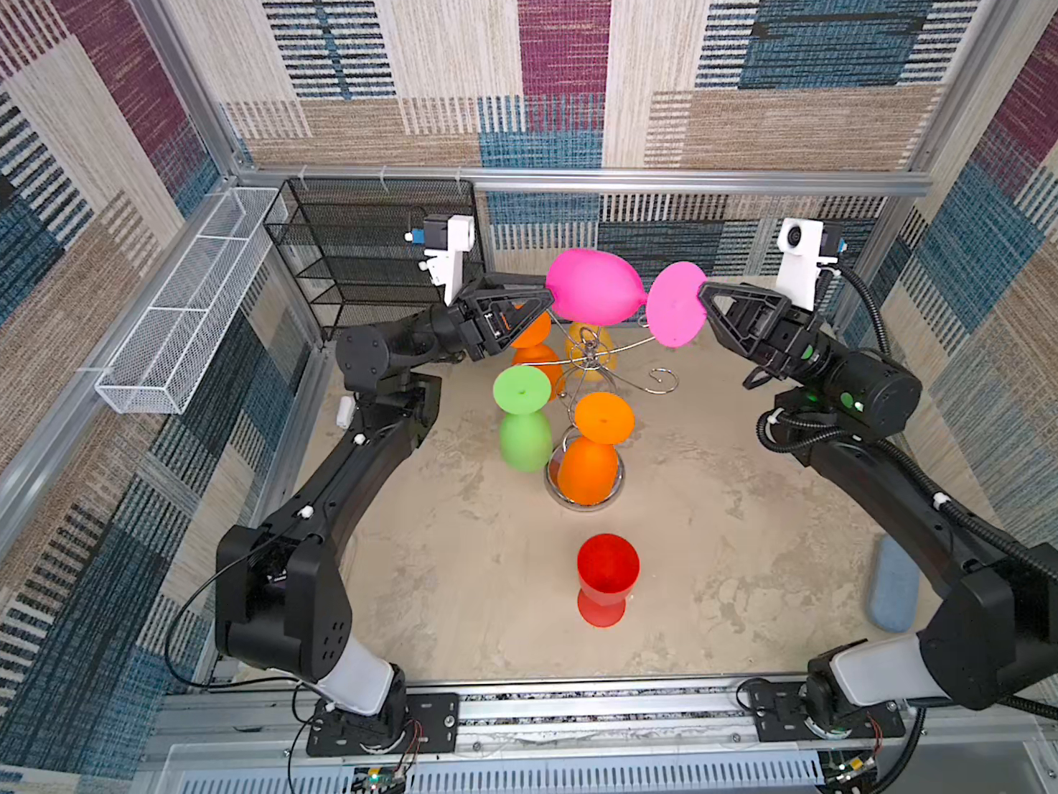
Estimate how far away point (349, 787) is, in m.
0.710
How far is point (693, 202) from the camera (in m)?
1.048
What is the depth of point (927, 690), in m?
0.520
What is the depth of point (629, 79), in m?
0.859
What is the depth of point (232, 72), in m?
0.838
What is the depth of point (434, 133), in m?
0.921
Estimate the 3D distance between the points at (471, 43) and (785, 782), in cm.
111.3
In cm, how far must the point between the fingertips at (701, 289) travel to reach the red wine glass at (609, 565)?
47.6
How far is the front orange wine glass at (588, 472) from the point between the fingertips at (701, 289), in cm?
32.3
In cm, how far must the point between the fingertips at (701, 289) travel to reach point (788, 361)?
10.3
